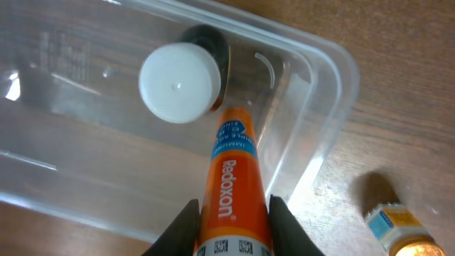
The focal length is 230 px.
On a centred gripper, which side is a bumper pad against the container at (104, 166) least needed, right or left?
Right.

To turn away from the container at (104, 166), should the wrist camera pan left or right?
Right.

Rejecting the object shown lower in the frame, which of the orange Redoxon tube or the white cap at (179, 75) would be chosen?
The white cap.

